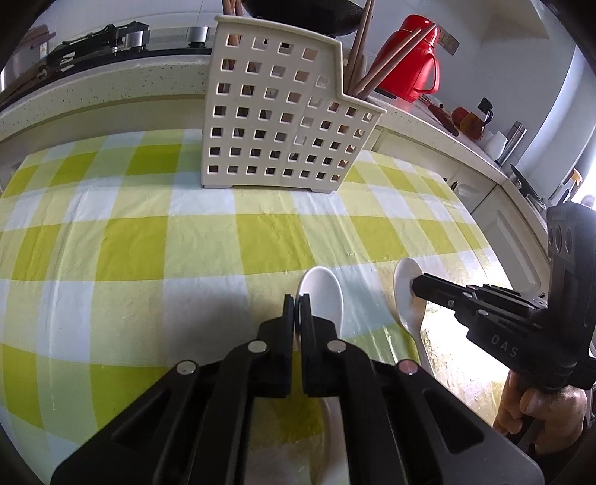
> Can you see the red thermos? (Y/N)
Y
> Where in the image do you see the yellow-checked tablecloth, and how far from the camera (in centimetres)?
(x=130, y=254), 13.6 centimetres
> Does the photo show a cream perforated utensil basket? (Y/N)
Y
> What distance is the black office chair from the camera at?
I can't tell, because I don't see any black office chair.
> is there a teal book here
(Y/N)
N
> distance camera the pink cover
I don't see a pink cover.
> What's the distance to the point at (x=174, y=70) from the camera position?
roughly 16.3 centimetres
> Depth check: is the point at (x=350, y=301) in front of the point at (x=149, y=125) from the camera's point of view? (Y/N)
Y
